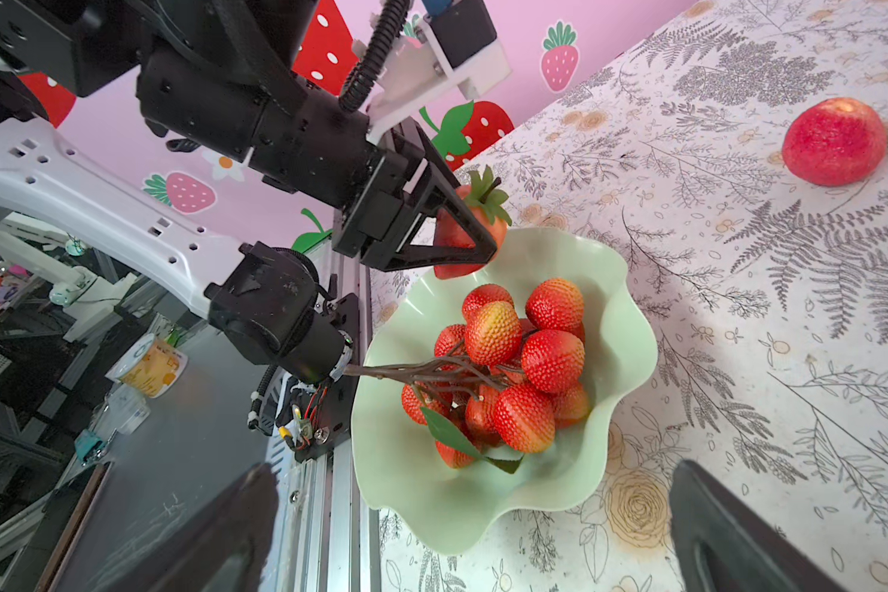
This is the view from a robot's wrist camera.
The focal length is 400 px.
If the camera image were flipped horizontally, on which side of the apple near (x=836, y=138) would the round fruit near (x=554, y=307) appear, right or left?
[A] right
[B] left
[A]
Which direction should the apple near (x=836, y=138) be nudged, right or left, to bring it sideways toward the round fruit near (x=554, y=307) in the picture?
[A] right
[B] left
[B]
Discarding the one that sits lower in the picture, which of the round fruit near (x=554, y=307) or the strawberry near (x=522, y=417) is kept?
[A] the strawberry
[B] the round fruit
[B]
